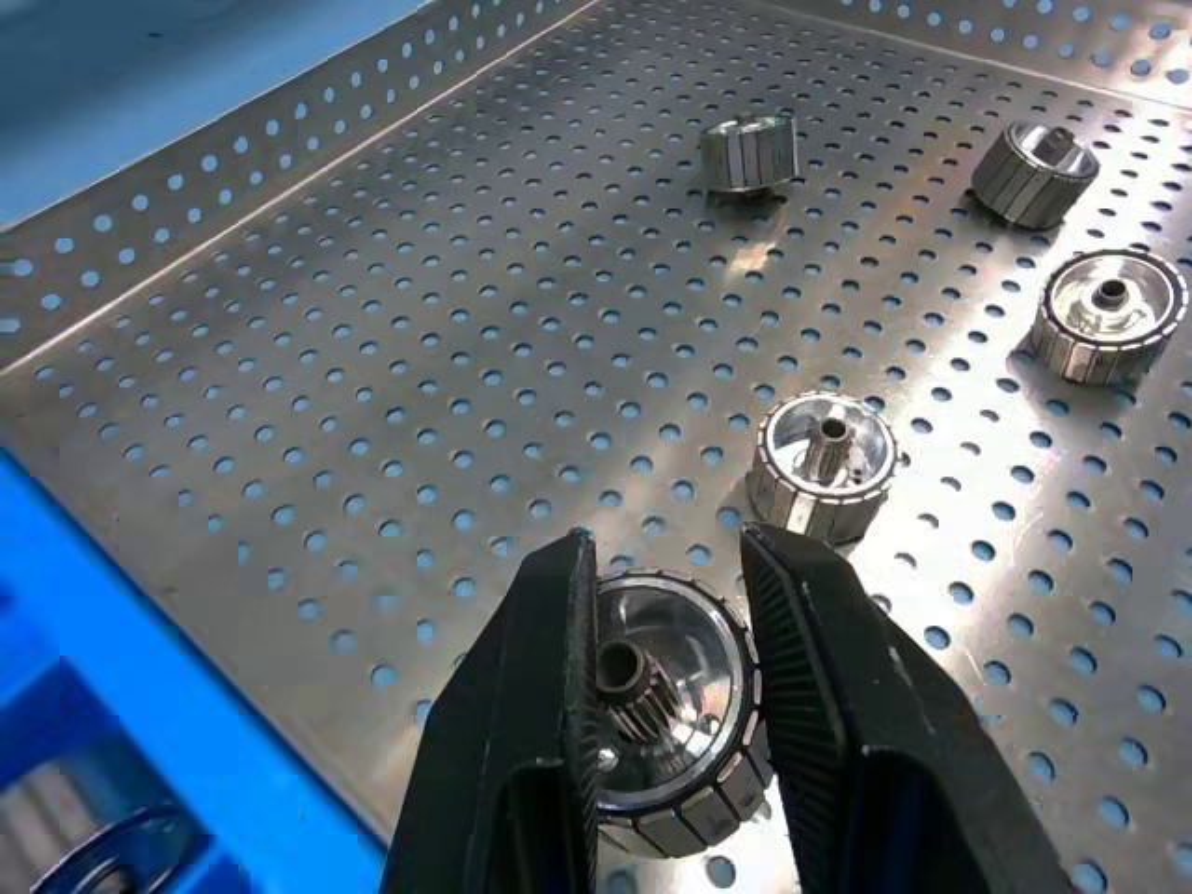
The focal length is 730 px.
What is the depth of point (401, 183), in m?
0.306
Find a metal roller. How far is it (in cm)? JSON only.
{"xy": [1036, 168], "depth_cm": 25.3}
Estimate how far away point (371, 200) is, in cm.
30.0
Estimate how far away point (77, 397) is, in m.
0.247
